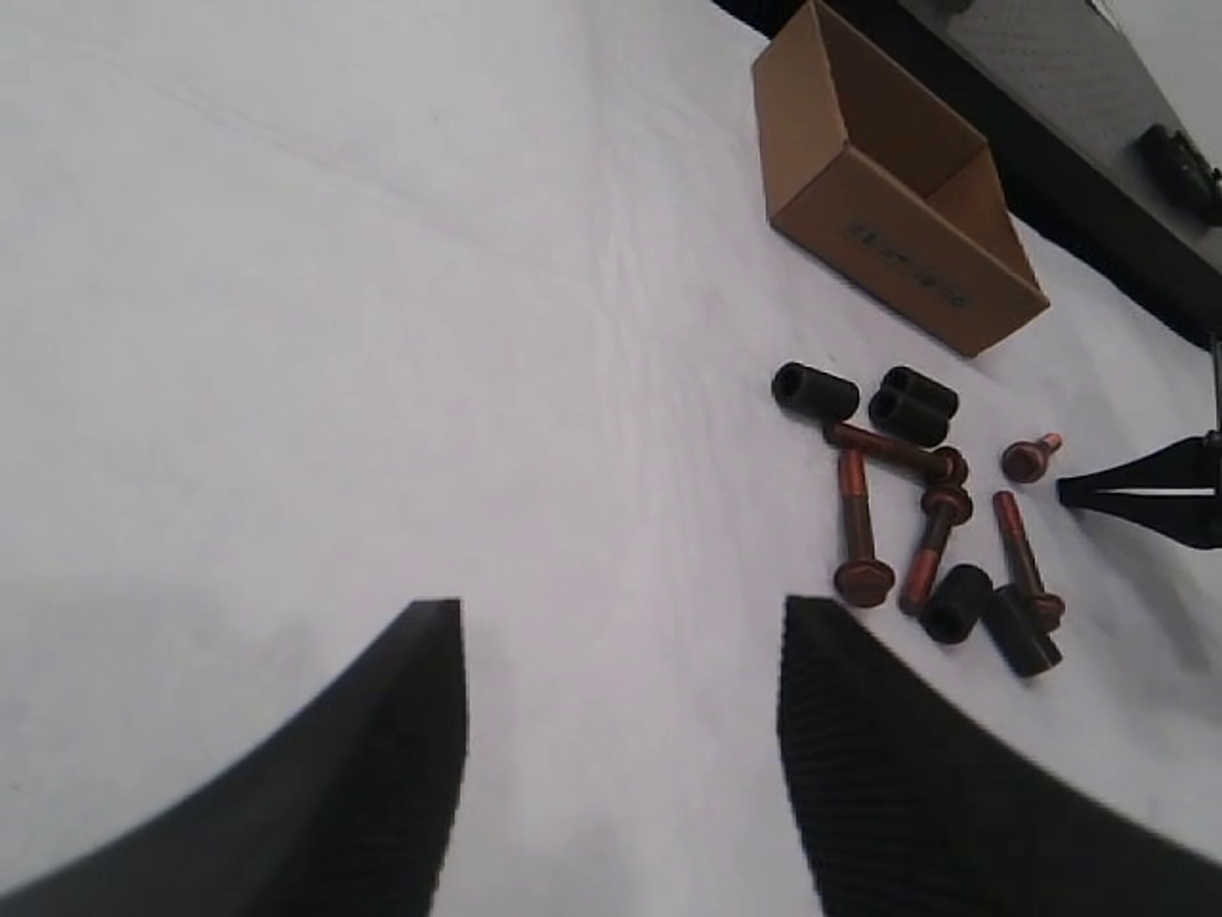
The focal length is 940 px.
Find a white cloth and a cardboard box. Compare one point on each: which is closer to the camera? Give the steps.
White cloth: at (405, 300), depth ≈ 28.2 cm
Cardboard box: at (881, 180), depth ≈ 43.0 cm
Compare the depths: 28.2 < 43.0
Closer: white cloth
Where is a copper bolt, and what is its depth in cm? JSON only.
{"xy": [940, 467], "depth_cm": 40.2}
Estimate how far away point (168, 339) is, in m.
0.228
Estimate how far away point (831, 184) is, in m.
0.433
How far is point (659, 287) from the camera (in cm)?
36.8
